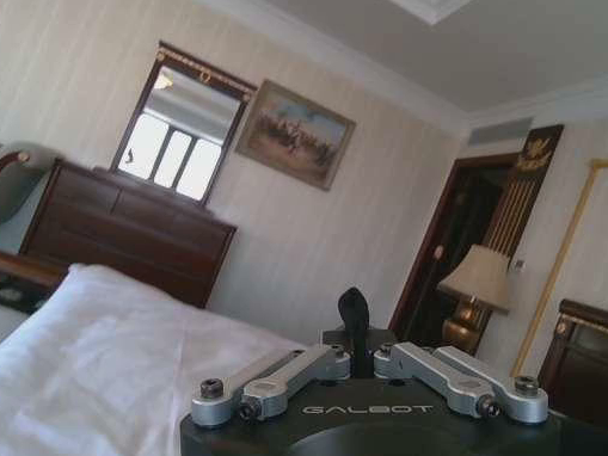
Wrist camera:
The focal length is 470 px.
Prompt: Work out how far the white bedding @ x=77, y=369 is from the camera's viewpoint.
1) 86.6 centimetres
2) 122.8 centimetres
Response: 1

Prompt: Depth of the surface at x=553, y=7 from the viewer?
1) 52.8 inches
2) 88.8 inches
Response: 2

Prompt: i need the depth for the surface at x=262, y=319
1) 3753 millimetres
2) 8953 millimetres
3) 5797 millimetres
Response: 1

